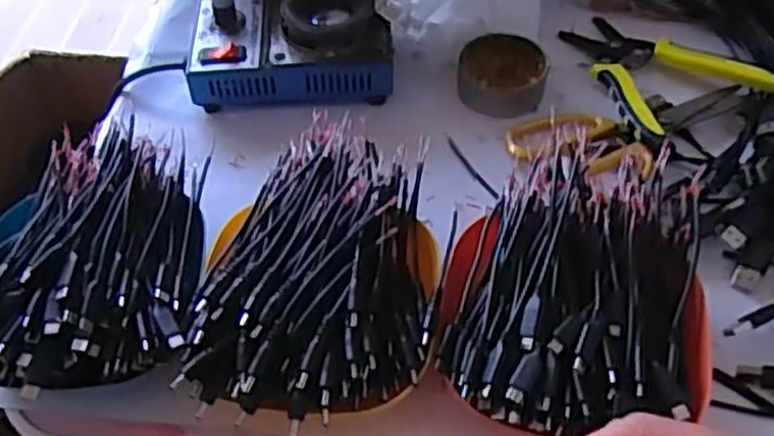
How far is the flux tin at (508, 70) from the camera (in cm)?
57.1
